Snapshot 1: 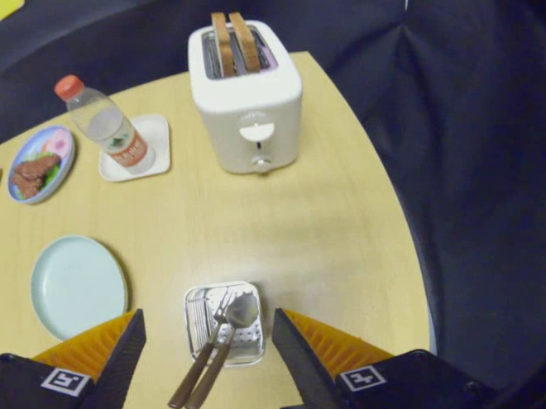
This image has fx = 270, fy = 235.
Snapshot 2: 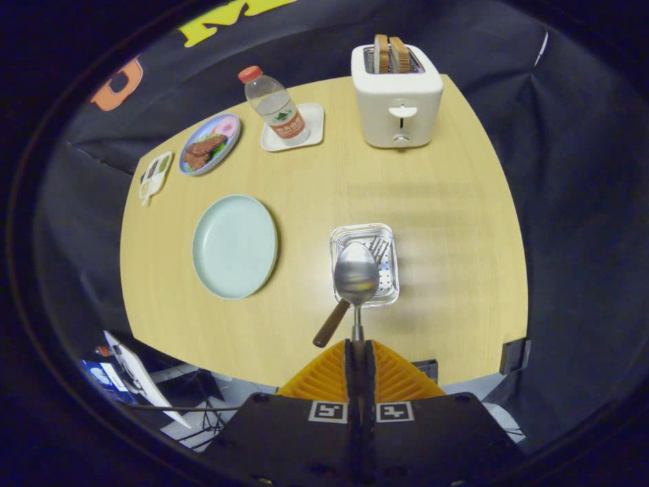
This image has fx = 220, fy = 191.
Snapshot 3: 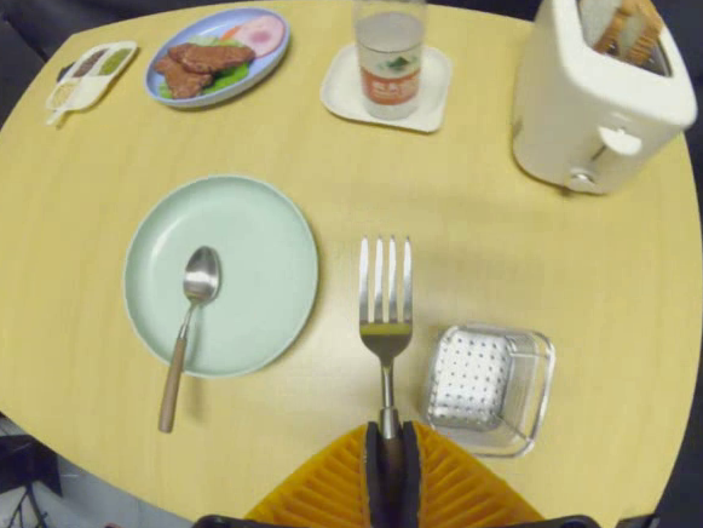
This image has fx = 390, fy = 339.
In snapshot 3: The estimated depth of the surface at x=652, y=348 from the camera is 11.3 in.
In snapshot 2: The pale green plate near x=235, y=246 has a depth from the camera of 15.2 in.
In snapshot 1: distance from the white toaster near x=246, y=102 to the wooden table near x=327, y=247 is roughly 9.0 in
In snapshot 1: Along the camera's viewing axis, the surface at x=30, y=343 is 10.0 in out.
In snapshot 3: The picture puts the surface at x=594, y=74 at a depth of 7.9 in.
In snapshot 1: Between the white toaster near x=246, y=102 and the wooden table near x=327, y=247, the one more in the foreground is the white toaster.
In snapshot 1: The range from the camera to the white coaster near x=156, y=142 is 16.5 in.
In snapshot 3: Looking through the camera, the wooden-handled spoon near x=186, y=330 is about 12.5 in away.
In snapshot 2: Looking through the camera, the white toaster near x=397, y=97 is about 8.1 in away.
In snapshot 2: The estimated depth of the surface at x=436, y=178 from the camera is 12.6 in.
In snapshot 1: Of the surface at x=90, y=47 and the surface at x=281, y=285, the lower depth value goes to the surface at x=281, y=285.
